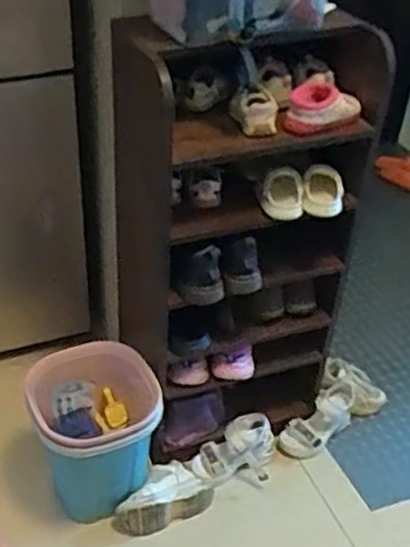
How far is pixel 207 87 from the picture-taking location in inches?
51.99

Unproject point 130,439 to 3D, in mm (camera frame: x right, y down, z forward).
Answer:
(-157, 345, 1376)

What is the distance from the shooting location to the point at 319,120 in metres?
1.306

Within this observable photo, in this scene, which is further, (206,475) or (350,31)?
(206,475)

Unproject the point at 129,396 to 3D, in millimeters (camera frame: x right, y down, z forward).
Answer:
(-184, 297, 1598)

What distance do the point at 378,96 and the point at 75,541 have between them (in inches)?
45.92

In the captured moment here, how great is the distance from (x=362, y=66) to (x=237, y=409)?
926mm

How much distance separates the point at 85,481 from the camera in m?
1.556

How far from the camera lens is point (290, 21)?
48.97 inches

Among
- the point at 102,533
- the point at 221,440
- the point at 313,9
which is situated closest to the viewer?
the point at 313,9

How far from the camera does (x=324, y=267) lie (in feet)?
4.916

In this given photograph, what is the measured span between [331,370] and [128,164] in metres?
0.783

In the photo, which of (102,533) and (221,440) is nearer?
(102,533)

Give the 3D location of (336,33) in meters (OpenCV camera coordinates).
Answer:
(0.239, -0.448, 1.312)

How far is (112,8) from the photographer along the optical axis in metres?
1.326

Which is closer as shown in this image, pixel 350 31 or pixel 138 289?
pixel 350 31

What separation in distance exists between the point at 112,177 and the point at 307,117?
0.645 meters

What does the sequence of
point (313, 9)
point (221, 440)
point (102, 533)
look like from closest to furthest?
point (313, 9)
point (102, 533)
point (221, 440)

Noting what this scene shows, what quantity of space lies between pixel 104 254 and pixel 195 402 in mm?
538

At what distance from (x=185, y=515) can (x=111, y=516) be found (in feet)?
0.578

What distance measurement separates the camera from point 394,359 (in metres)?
2.207

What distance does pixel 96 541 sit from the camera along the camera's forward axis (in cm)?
153.3

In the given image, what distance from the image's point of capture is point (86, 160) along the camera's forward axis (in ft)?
6.356
